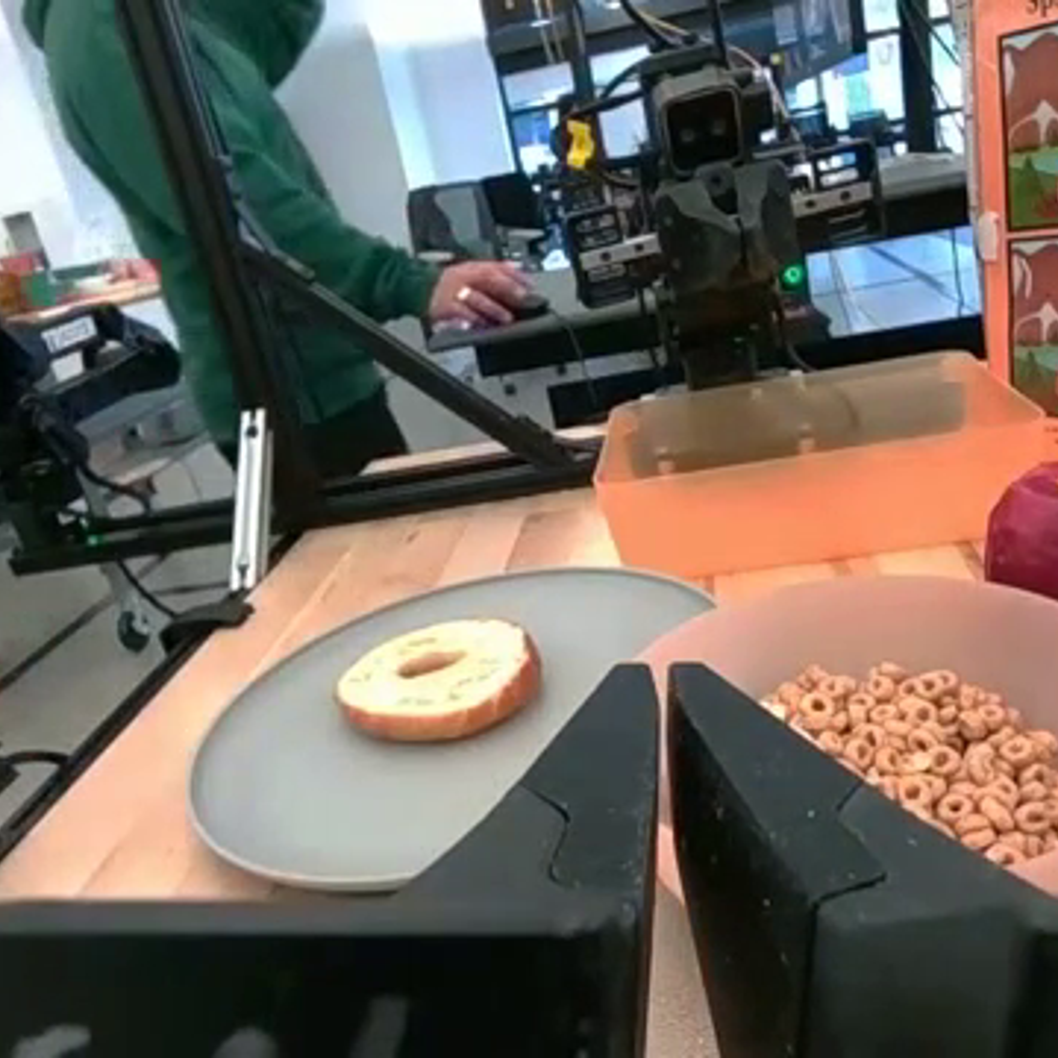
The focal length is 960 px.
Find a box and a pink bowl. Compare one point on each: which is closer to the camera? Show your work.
Box: pixel (856, 459), depth ≈ 53.2 cm
Pink bowl: pixel (927, 621), depth ≈ 37.1 cm
Depths: 37.1 < 53.2
Answer: pink bowl
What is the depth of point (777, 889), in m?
0.07
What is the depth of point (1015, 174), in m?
0.58
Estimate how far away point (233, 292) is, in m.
0.74
